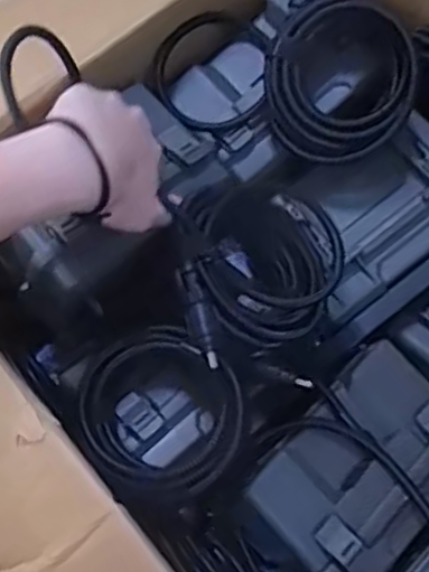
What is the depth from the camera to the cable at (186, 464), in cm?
51.0
